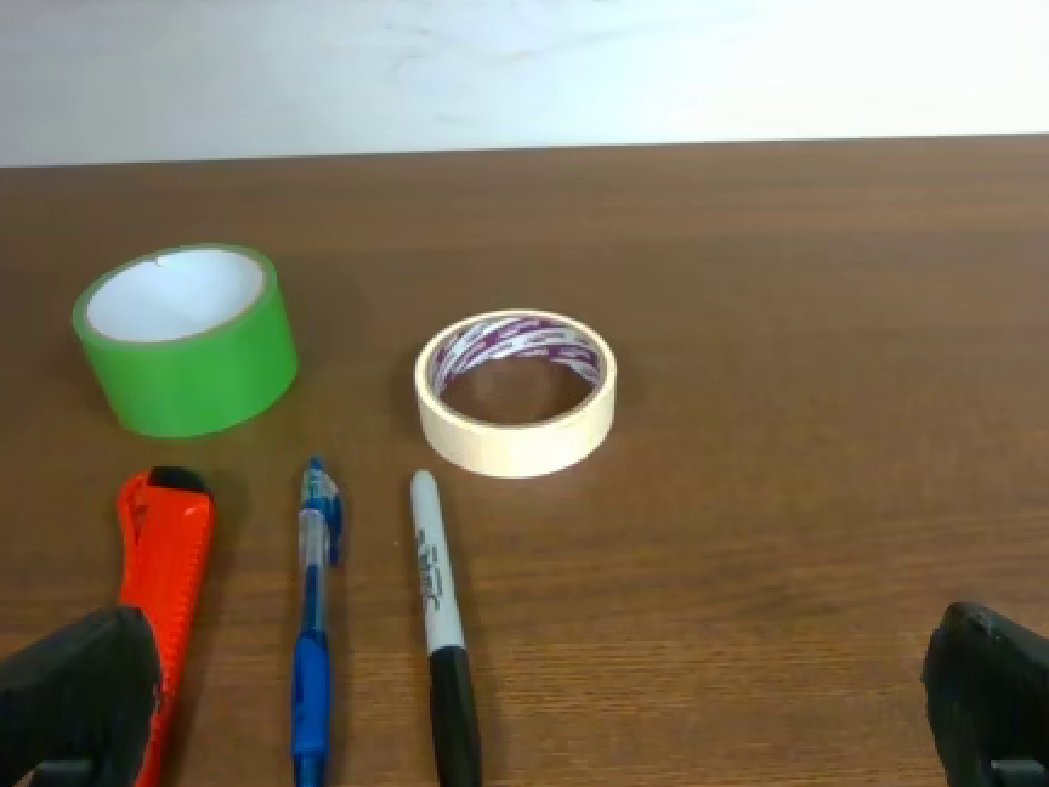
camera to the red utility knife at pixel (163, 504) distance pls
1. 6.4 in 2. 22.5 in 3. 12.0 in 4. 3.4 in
3
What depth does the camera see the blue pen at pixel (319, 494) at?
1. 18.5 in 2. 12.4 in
2
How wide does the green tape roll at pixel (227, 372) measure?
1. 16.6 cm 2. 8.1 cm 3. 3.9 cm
2
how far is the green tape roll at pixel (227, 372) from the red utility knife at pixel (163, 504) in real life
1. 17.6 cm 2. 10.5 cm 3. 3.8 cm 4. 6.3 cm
4
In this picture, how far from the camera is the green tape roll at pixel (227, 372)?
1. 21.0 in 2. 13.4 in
2
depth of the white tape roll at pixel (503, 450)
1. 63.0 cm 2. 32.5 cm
2
